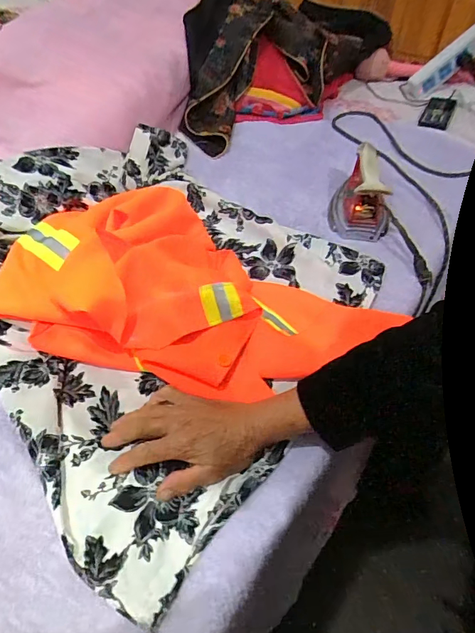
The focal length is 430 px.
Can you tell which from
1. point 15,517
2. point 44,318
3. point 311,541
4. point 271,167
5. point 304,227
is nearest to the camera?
point 15,517

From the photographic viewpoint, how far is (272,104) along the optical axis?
0.94 m

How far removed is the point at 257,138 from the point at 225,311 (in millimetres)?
527

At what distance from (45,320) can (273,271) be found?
12.44 inches

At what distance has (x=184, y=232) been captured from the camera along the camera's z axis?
1.984 ft

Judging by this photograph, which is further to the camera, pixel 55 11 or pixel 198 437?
pixel 55 11

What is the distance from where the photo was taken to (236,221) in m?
0.70

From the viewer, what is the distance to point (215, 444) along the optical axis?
441 millimetres

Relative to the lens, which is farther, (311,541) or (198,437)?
(311,541)

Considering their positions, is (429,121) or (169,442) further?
(429,121)

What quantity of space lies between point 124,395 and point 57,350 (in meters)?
0.10

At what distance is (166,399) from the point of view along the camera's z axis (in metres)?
0.50

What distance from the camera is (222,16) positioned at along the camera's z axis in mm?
977

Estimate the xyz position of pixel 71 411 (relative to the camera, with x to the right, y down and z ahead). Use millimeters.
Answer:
(-185, 106, 484)

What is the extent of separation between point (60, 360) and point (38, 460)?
128 millimetres

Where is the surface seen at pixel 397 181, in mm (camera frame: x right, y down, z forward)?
(278, -236, 758)

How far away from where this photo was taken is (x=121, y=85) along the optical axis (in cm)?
84.4

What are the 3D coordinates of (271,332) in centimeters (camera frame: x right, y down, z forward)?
(4.2, 2.0, 54.0)

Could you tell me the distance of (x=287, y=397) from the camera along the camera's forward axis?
1.537 ft

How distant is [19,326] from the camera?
56.2 cm

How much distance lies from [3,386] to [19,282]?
5.44 inches

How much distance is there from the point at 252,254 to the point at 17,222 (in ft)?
1.14

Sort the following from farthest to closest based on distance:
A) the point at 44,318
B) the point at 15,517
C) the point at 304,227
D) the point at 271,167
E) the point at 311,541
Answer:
1. the point at 271,167
2. the point at 304,227
3. the point at 311,541
4. the point at 44,318
5. the point at 15,517
